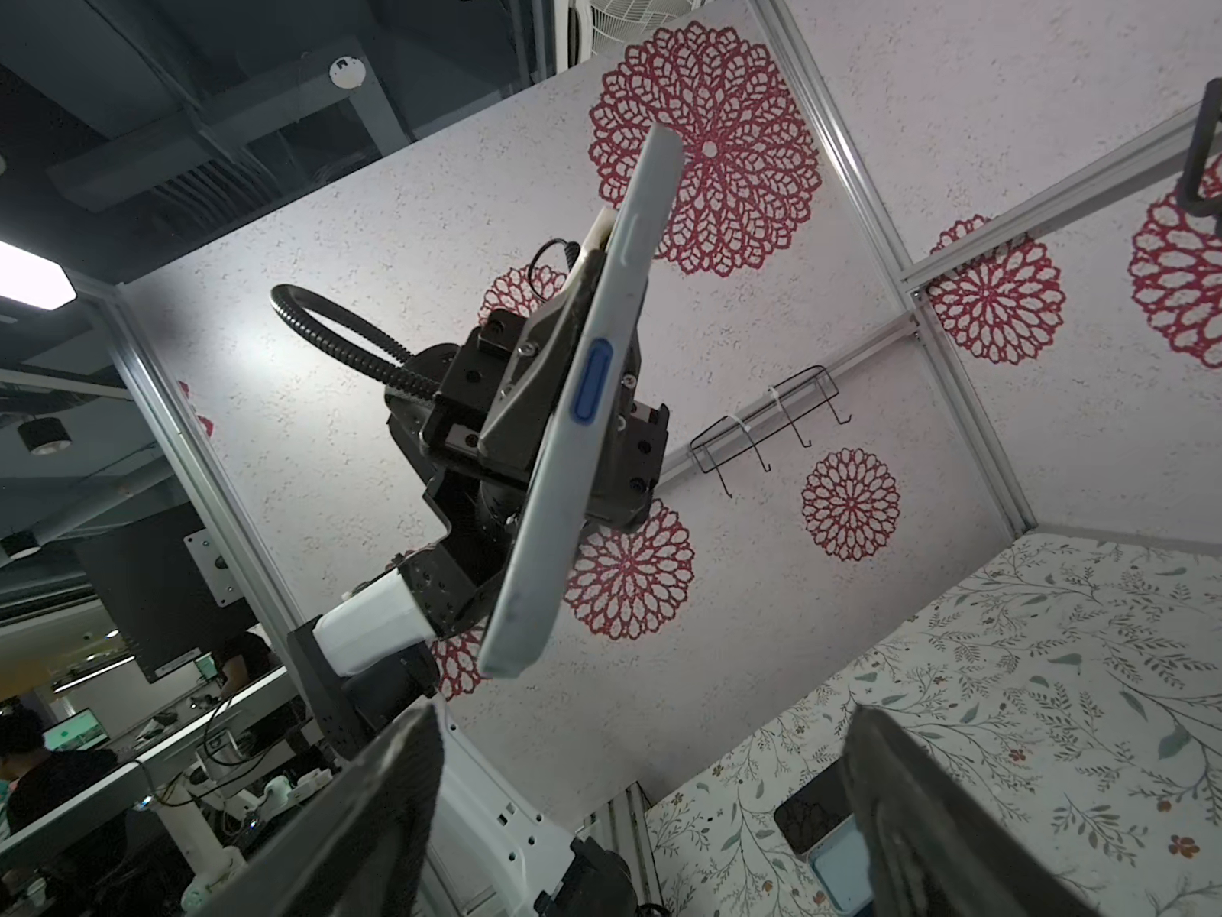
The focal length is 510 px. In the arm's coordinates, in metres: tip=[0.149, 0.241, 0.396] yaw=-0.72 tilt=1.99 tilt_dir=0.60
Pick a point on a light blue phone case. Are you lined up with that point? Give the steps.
Light blue phone case: pixel (593, 413)
Where the gripper would land if lowered vertically: (642, 738)
Gap right in the image ≈ 0.019 m (as if seen from straight overhead; perspective puts the point's pixel left of the landing spot)
Gap up in the image ≈ 0.013 m
Image right, in the arm's axes = (cos(yaw), sin(yaw)) = (cos(-0.72), sin(-0.72)) = (0.752, -0.659)
Image up, in the arm's axes = (-sin(yaw), cos(yaw)) = (0.659, 0.752)
Move = gap right * image right + gap up * image up = 0.019 * (0.752, -0.659) + 0.013 * (0.659, 0.752) = (0.023, -0.003) m
New position = tip + move = (0.149, 0.241) + (0.023, -0.003) = (0.172, 0.238) m
Distance to move = sqrt(0.023^2 + (-0.003)^2) = 0.023 m
Lined up (within 0.02 m)? 0.023 >= 0.02, so no
